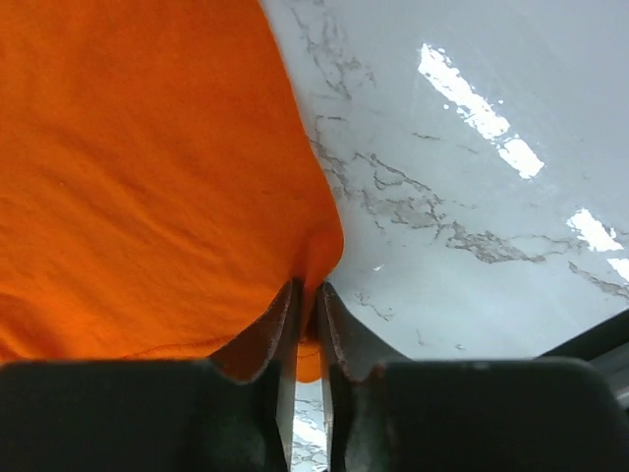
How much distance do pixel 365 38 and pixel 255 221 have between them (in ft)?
0.225

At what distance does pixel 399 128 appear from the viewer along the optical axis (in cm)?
11.7

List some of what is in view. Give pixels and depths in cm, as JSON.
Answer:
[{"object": "orange cloth", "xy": [147, 178], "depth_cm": 13.3}]

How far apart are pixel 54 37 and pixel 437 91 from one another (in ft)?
0.375

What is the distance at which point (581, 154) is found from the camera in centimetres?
11.5

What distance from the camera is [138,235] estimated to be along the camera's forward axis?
0.479 feet

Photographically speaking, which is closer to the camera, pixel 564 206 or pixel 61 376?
pixel 61 376

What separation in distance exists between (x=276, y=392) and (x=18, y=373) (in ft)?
0.170

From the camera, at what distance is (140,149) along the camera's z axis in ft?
0.422

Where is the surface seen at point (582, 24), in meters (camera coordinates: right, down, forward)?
(0.070, -0.055, 0.099)

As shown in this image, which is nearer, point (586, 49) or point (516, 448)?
point (516, 448)

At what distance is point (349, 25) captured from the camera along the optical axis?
4.14 inches

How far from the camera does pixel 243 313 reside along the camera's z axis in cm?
16.0

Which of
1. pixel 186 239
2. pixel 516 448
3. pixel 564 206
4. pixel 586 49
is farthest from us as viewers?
pixel 186 239

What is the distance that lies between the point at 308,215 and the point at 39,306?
0.132m

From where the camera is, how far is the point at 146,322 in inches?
6.65

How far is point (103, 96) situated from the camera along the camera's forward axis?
0.397 feet

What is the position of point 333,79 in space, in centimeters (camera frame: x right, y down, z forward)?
(0.6, -4.6, 11.3)
